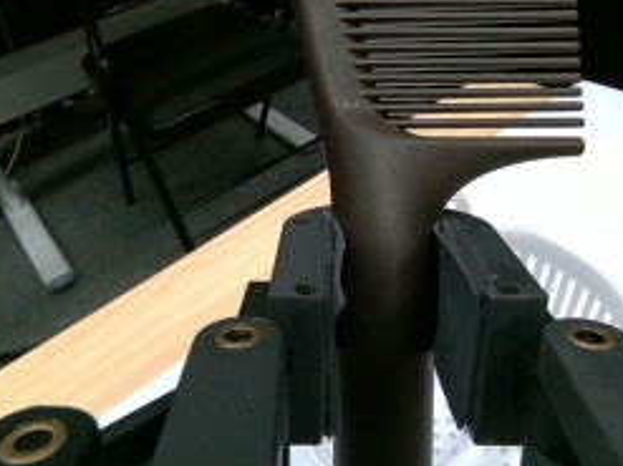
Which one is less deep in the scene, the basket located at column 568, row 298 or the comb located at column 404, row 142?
The comb.
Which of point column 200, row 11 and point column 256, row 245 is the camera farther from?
Point column 200, row 11.
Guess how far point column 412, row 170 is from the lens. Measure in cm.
9.7 cm.
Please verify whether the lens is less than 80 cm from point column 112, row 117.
No.
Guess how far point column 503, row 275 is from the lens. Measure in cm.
8.2 cm.
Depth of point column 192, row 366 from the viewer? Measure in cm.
6.8 cm.
